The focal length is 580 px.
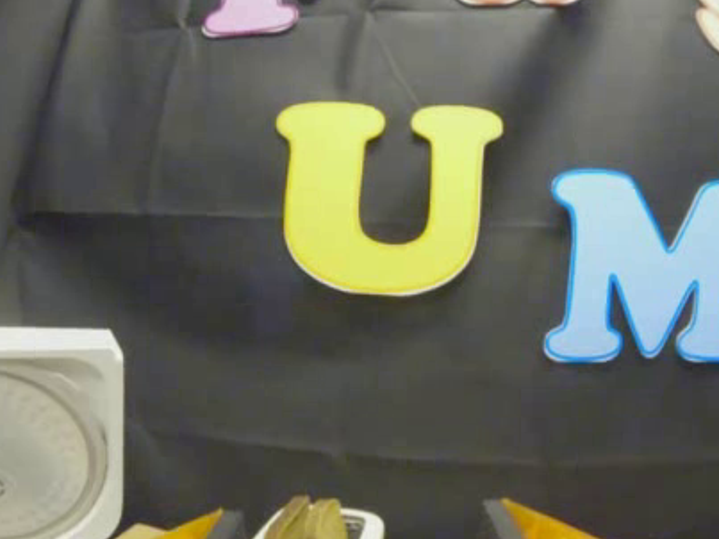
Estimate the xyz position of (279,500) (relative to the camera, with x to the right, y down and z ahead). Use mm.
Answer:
(-136, 446, 888)

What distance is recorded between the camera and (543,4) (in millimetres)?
858

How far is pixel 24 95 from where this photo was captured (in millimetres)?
953

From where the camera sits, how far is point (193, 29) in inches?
38.77

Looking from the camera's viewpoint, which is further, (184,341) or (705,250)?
(184,341)

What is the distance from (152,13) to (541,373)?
106.3 cm

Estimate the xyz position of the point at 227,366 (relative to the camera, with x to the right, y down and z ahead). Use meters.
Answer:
(-0.219, 0.184, 0.915)

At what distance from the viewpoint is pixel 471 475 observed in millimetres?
836

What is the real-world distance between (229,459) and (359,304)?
37.9 centimetres

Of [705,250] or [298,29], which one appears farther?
[298,29]

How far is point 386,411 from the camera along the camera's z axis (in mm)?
866

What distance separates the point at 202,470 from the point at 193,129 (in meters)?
0.69

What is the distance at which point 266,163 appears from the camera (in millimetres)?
932

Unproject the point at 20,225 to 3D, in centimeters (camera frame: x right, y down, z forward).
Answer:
(-67.3, -9.8, 98.6)

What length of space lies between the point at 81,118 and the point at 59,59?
19.5 cm

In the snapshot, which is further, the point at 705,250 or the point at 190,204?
the point at 190,204

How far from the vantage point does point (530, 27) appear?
862mm

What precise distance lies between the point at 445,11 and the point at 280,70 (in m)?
0.32

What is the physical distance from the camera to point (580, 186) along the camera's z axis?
2.685 feet

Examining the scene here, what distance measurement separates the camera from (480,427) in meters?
0.84

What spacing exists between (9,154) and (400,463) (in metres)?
0.97
